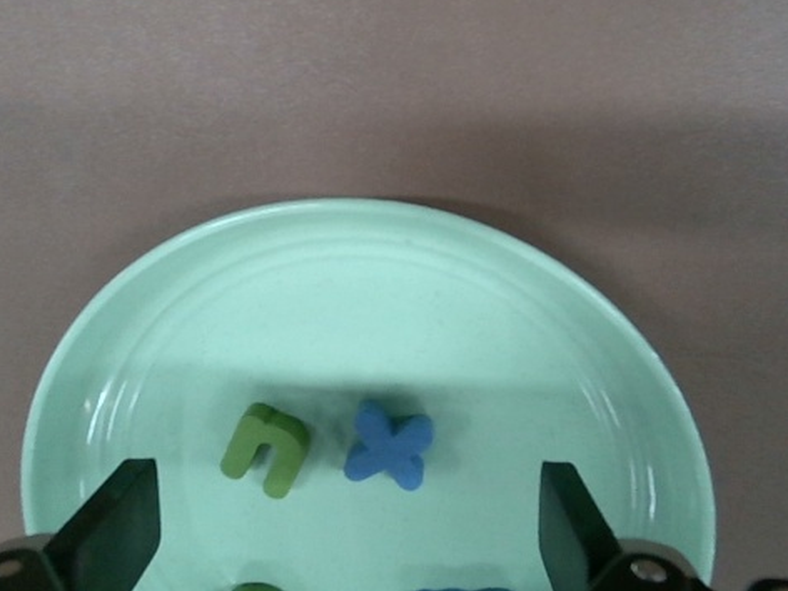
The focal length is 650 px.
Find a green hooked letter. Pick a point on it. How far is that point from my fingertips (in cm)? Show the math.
Where the fingertips would meet: pixel (348, 497), depth: about 16.4 cm
Green hooked letter: pixel (287, 449), depth: about 19.8 cm
Ahead = object depth - fingertip depth = 19.8 - 16.4 = 3.4 cm
Right of the fingertips: about -2.1 cm
Down from the fingertips: about -0.2 cm
Distance = sqrt(ahead^2 + right^2 + down^2) = sqrt(3.4^2 + (-2.1)^2 + (-0.2)^2) = 4.0 cm
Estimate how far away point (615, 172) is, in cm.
18.2
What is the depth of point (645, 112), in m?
0.178
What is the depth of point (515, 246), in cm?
15.9
